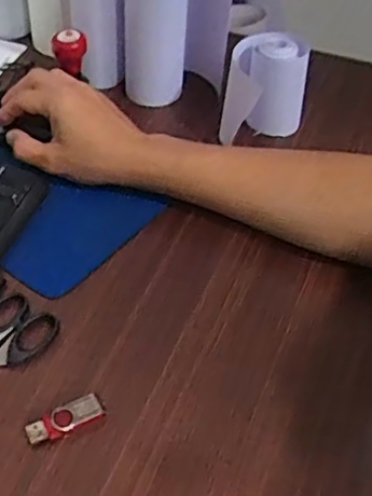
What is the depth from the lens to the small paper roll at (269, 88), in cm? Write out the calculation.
Edge pixels: (265, 32), (265, 135)
Physical size parallel to the image plane: about 9.7 cm
Size in the image = 135 - 32 = 103 px
Focal length: about 650 px
Depth = focal length * physical size / size in the image = 650 * 9.7 / 103 = 61.2 cm
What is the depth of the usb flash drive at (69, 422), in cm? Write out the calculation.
Edge pixels: (27, 439), (100, 401)
Physical size parallel to the image plane: about 5.5 cm
Size in the image = sqrt((100 - 27)^2 + (439 - 401)^2) = 82 px
Depth = focal length * physical size / size in the image = 650 * 5.5 / 82 = 43.6 cm
